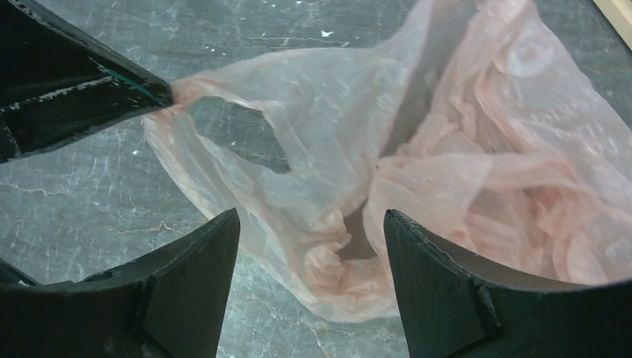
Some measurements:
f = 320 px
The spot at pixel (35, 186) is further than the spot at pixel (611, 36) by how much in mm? The gap is 58 mm.
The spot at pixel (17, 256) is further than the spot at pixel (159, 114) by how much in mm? The gap is 143 mm.
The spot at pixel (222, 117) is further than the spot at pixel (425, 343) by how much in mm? The gap is 225 mm.
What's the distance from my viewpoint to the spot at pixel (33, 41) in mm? The camera is 131 mm from the spot at pixel (33, 41).
